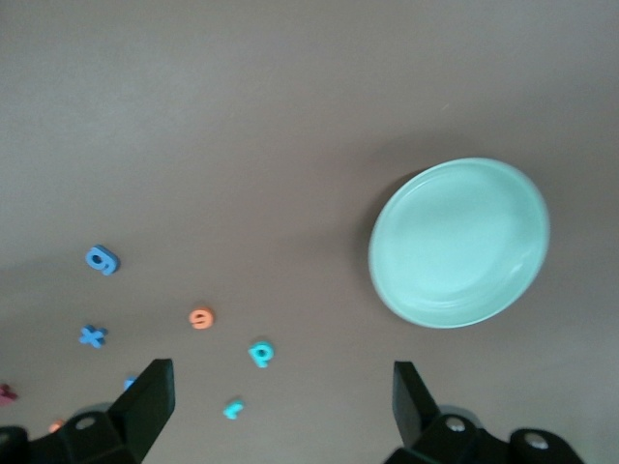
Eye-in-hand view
the blue plate, width
Reply in plain English.

roughly 8 inches

Depth reading at the blue plate? Reply in plain English.

The camera is 17 inches from the blue plate.

